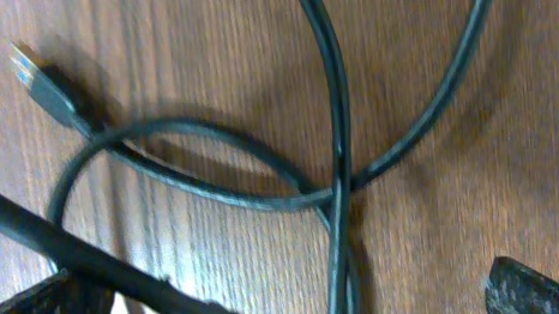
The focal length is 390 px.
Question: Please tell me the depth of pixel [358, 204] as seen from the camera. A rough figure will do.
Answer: 14 cm

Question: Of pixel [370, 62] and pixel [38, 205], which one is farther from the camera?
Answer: Pixel [38, 205]

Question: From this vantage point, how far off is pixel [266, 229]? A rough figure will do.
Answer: 15 cm

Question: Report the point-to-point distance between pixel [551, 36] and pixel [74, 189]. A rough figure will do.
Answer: 18 cm

